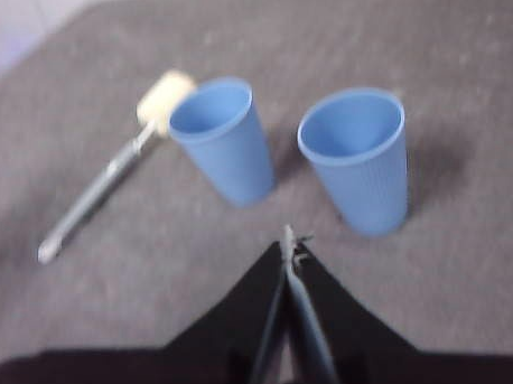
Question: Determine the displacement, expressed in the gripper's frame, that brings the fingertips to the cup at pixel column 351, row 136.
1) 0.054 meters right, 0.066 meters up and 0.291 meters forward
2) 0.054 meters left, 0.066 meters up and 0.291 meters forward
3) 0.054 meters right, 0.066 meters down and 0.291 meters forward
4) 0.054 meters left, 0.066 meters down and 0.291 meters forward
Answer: 3)

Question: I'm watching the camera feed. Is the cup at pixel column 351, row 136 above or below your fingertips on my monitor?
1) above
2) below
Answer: 1)

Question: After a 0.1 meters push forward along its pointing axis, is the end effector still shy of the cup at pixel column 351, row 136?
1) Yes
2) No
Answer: 1)

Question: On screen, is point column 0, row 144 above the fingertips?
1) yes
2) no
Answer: 1)

